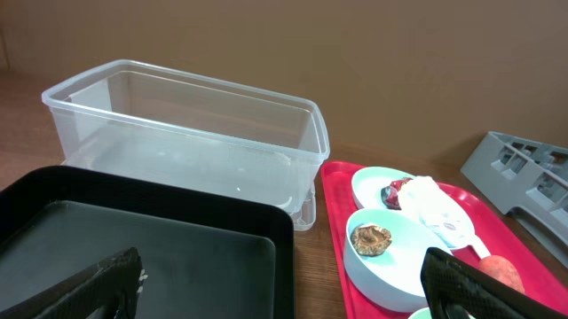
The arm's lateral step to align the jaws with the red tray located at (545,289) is 13.1 in right.
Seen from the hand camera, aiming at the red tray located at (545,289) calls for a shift down.
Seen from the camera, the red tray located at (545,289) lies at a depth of 14.3 in.
